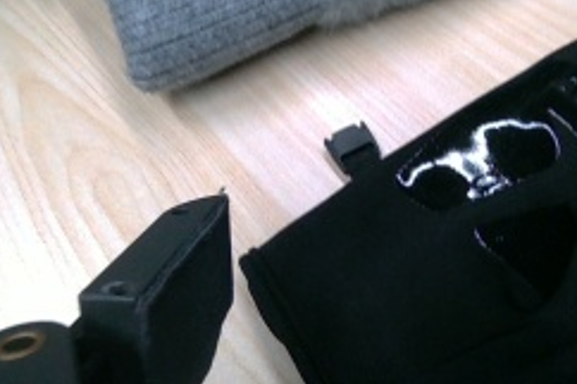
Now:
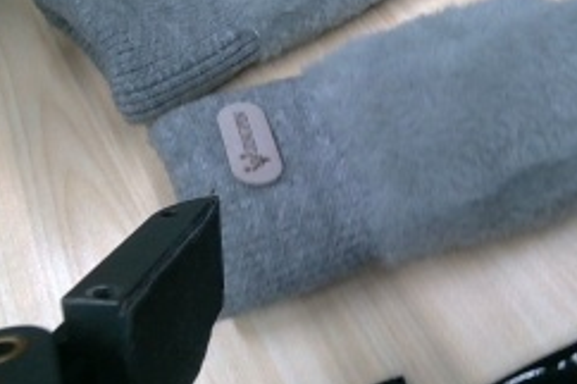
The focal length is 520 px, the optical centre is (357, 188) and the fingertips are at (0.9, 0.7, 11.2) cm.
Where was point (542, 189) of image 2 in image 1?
out of view
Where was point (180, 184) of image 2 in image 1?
out of view
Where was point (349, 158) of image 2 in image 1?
out of view
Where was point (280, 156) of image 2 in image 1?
out of view
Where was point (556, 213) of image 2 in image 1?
out of view
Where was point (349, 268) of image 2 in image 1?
[286, 12]
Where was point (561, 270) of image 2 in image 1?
[513, 23]
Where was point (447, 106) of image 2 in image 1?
out of view
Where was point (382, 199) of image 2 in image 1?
out of view
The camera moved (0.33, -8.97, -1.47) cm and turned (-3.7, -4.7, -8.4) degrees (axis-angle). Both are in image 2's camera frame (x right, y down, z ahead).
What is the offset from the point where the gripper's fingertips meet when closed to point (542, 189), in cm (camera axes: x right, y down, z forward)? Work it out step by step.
Same point in image 1: out of view, so can't triangulate
Estimated depth ≈ 17.3 cm
Right of the camera = (x - centre x) * depth / focal length = (542 - 357) * 17.3 / 520 = 6.2 cm
Down from the camera = (y - centre y) * depth / focal length = (189 - 188) * 17.3 / 520 = 0.0 cm
From the fingertips = (right, down, depth) - fingertips = (6.2, 0.0, 17.3) - (0.9, 0.7, 11.2) = (5.3, -0.7, 6.1) cm
Would the fingertips close on that exact spot? no
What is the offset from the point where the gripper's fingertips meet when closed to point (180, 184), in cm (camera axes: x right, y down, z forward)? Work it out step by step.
Same point in image 1: out of view, so can't triangulate
Estimated depth ≈ 16.8 cm
Right of the camera = (x - centre x) * depth / focal length = (180 - 357) * 16.8 / 520 = -5.7 cm
Down from the camera = (y - centre y) * depth / focal length = (184 - 188) * 16.8 / 520 = -0.1 cm
From the fingertips = (right, down, depth) - fingertips = (-5.7, -0.1, 16.8) - (0.9, 0.7, 11.2) = (-6.6, -0.8, 5.6) cm
Would the fingertips close on that exact spot? no
